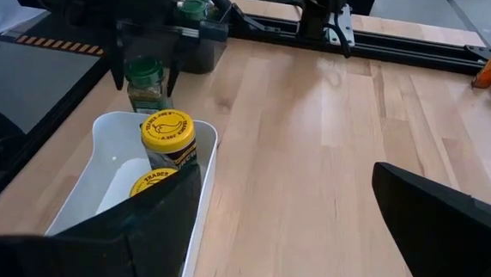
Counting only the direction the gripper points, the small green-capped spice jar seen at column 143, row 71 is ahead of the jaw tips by twenty-three centimetres.
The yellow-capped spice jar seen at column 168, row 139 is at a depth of twenty-five centimetres.
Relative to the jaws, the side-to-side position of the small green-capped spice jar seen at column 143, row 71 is fourteen centimetres left.
